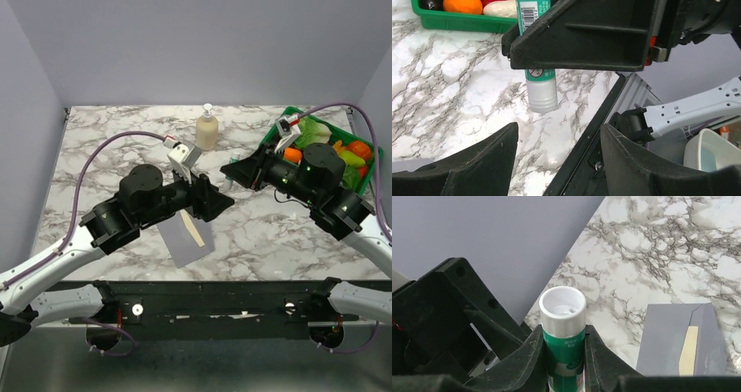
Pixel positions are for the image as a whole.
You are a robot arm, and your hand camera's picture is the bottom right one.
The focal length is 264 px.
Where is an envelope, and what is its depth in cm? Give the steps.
Pixel: (676, 343)
Edge pixels: (641, 339), (723, 339)
Size in pixels = 723 − 641 = 82 px
Actual size ≈ 14.6 cm
Depth = focal length × actual size / size in pixels = 264 × 14.6 / 82 = 47.0 cm
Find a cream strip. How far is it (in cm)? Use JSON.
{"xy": [688, 349], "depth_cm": 45.3}
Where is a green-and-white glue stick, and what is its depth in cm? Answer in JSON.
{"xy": [562, 343], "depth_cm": 11.3}
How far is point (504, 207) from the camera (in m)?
0.690
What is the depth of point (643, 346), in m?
0.513
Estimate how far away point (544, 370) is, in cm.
12.6
